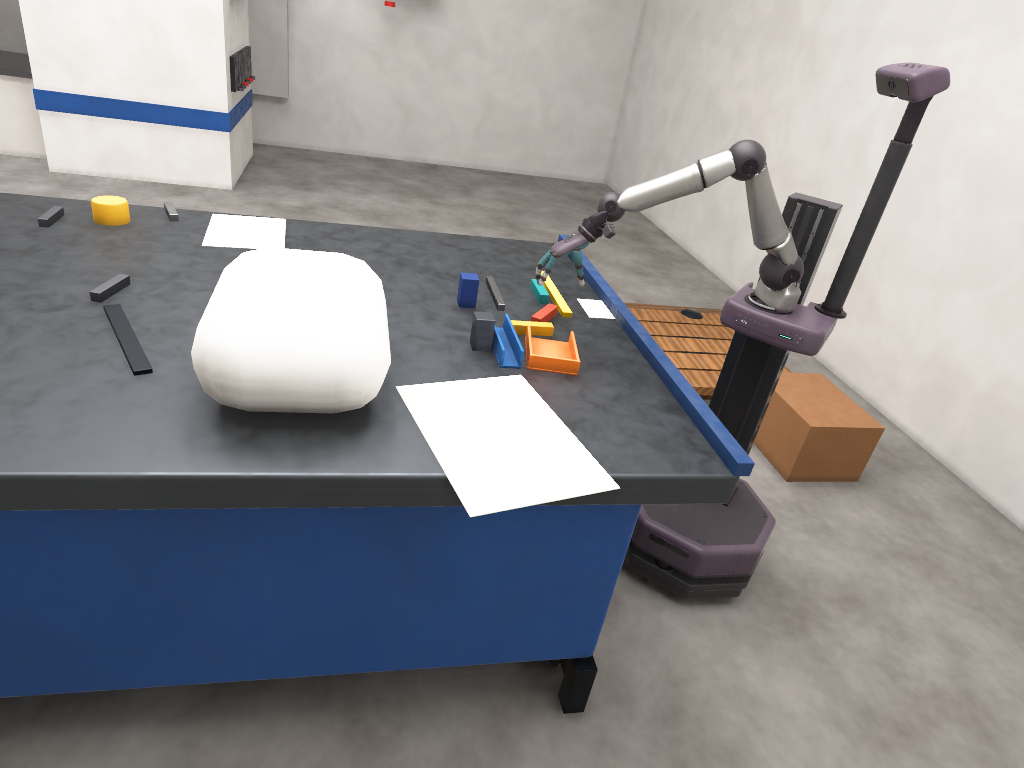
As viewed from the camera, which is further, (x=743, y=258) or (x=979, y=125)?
(x=743, y=258)

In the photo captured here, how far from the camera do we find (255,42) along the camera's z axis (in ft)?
20.785

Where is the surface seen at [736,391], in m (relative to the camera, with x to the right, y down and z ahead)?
(0.732, 0.024, 2.178)

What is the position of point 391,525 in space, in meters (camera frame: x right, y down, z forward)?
(-0.253, 0.297, 1.401)

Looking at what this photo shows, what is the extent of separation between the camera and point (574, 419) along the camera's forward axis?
150.9cm

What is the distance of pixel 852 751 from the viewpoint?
1864 millimetres

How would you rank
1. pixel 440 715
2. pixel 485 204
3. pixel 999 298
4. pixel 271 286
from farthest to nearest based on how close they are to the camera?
1. pixel 485 204
2. pixel 999 298
3. pixel 440 715
4. pixel 271 286

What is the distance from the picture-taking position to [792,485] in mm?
2970

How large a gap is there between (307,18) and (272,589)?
6559 millimetres

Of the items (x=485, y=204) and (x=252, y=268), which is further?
(x=485, y=204)

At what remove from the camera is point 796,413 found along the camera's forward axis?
2.935 meters

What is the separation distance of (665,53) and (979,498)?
508.9 centimetres

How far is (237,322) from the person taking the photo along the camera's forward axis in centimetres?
122.6

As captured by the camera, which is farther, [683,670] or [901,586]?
[901,586]

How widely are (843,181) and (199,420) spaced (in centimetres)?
406.0

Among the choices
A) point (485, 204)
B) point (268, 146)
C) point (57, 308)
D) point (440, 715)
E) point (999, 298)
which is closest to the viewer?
point (57, 308)

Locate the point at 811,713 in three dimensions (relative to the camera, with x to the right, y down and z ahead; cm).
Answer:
(87.5, 96.2, 195.2)

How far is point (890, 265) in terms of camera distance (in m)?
3.713

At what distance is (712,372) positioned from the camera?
3.619 m

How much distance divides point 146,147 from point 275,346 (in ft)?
16.091

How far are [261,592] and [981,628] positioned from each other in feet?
7.975

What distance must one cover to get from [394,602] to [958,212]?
334.1 cm

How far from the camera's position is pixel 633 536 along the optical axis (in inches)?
88.77
